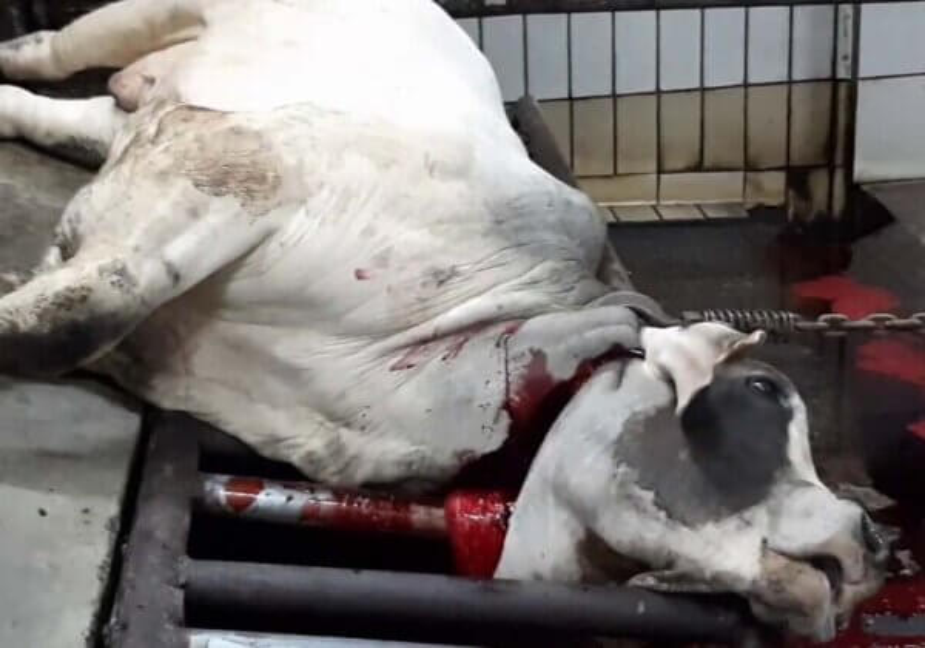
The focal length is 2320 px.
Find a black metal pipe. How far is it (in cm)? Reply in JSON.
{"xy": [458, 602], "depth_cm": 283.3}
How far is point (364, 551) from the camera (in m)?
3.23
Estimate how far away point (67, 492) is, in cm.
296.3
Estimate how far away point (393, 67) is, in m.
3.55
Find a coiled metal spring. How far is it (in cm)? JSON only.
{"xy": [748, 320], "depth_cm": 385.0}
